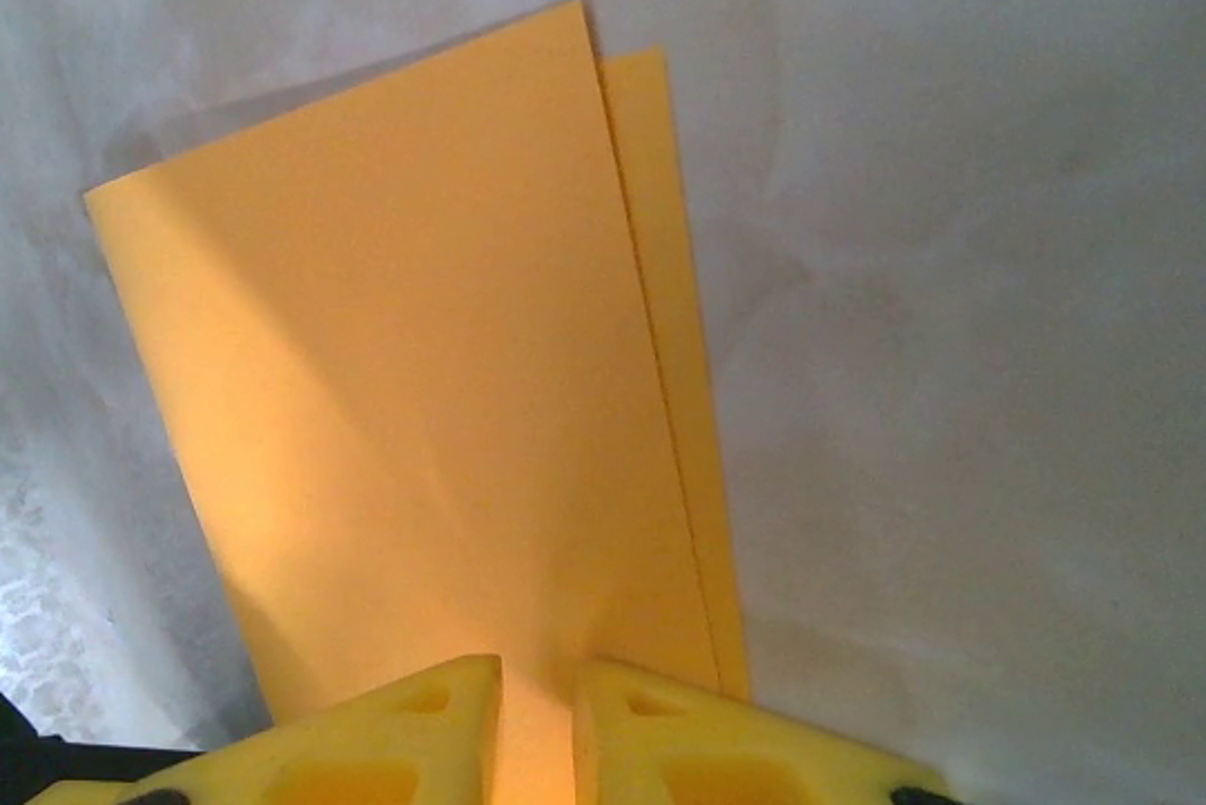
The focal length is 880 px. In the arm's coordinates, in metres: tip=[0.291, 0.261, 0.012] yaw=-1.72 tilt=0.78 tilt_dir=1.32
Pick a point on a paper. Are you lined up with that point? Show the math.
Paper: pixel (433, 382)
Going straight down, the gripper lands at: (563, 690)
Gap right in the image ≈ -0.019 m
Gap up in the image ≈ 0.031 m
Image right, in the arm's axes = (cos(yaw), sin(yaw)) = (cos(-1.72), sin(-1.72)) = (-0.149, -0.989)
Image up, in the arm's axes = (-sin(yaw), cos(yaw)) = (0.989, -0.149)
Move = gap right × image right + gap up × image up = -0.019 × (-0.149, -0.989) + 0.031 × (0.989, -0.149) = (0.033, 0.014) m
Target = tip + move = (0.291, 0.261) + (0.033, 0.014) = (0.324, 0.275) m
Length of the move = √(0.033² + 0.014²) = 0.036 m
Lined up (within 0.02 m)? 0.036 ≥ 0.02, so no
